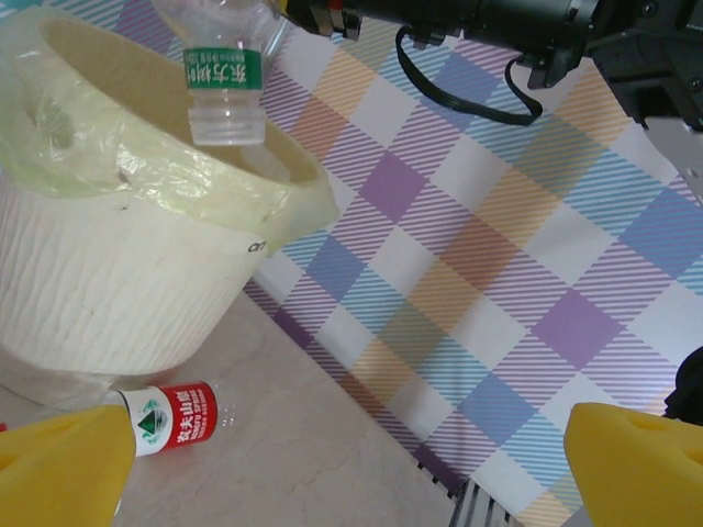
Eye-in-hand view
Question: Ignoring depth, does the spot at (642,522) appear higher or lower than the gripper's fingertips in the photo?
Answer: Lower

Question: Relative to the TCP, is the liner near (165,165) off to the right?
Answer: No

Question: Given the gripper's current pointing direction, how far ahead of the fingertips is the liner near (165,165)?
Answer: 227 mm

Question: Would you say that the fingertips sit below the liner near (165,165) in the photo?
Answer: Yes

